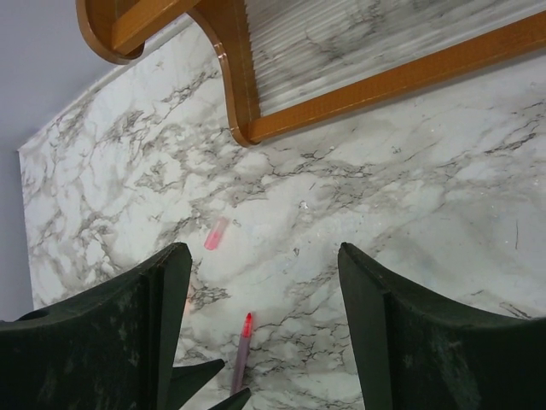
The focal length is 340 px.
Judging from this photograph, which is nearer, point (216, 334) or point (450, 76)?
point (450, 76)

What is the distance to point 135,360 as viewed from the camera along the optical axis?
0.091 m

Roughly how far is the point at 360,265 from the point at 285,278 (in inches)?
9.04

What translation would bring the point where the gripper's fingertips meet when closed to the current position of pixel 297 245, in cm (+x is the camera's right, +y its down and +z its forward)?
(2.7, 1.8, 17.7)

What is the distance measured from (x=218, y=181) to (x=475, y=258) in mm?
262

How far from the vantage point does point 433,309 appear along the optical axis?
7.4 cm

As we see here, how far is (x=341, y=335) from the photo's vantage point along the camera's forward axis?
0.301 m

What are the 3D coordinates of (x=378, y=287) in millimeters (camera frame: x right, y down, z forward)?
(28, 22, 91)

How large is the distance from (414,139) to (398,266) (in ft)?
0.335

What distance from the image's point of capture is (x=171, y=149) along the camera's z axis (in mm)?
427

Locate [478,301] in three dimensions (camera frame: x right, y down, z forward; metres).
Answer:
(0.147, 0.068, 0.241)

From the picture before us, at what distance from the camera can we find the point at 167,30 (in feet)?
1.407

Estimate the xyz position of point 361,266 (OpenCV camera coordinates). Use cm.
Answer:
(2.8, 1.9, 11.0)

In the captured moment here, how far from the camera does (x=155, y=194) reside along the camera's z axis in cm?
44.7

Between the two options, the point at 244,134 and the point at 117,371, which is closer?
the point at 117,371

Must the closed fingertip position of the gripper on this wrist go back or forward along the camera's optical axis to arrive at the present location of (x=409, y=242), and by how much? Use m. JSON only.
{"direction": "forward", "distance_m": 0.118}

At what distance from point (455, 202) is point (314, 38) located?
192mm

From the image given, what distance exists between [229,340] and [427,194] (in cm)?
26.3

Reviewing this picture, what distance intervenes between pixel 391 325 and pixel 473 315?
0.062 feet

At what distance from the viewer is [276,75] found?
0.329m

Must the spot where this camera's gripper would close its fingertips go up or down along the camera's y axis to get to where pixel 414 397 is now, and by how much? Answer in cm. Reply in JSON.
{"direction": "down", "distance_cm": 2.2}

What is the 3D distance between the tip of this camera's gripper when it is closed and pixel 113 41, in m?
0.172

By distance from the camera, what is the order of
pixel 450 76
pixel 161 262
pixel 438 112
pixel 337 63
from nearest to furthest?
1. pixel 161 262
2. pixel 450 76
3. pixel 438 112
4. pixel 337 63

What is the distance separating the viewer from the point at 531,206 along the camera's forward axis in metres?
0.222

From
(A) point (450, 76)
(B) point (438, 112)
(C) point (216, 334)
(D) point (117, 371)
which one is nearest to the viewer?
(D) point (117, 371)

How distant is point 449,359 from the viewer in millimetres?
54

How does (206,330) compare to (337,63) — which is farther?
(206,330)
